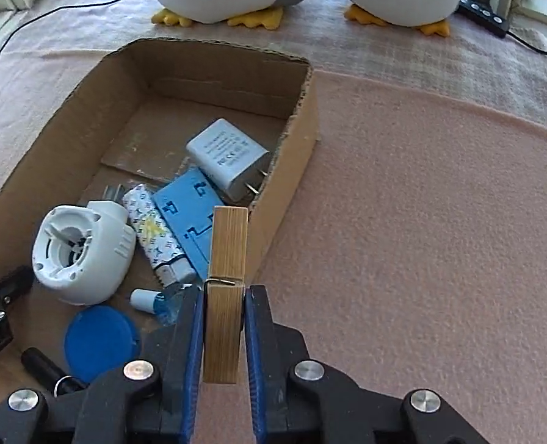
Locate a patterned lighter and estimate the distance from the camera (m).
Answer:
(155, 237), 0.231 m

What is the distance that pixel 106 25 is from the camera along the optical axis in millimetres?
394

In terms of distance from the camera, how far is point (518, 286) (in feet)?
0.660

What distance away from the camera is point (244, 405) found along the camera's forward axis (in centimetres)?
19.5

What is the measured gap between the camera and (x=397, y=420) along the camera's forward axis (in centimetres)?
7.0

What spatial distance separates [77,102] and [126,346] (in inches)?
7.15

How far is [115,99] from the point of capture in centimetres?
27.6

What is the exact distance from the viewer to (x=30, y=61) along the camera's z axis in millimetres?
390

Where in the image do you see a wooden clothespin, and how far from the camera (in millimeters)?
(225, 293), 117 millimeters

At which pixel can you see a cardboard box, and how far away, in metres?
(286,168), 0.203 metres

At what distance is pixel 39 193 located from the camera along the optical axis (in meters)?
0.237

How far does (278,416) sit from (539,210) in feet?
0.802

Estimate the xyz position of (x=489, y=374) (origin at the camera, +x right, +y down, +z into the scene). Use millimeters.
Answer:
(129, 89, 182)

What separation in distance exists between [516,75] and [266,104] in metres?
0.236

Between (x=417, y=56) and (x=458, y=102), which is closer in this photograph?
(x=458, y=102)

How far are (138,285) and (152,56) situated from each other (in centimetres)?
17.7

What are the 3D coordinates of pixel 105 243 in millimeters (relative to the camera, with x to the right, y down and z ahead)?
(-93, 13, 196)

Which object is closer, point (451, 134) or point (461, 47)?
point (451, 134)

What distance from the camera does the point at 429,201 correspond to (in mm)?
235

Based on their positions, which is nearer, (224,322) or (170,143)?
(224,322)
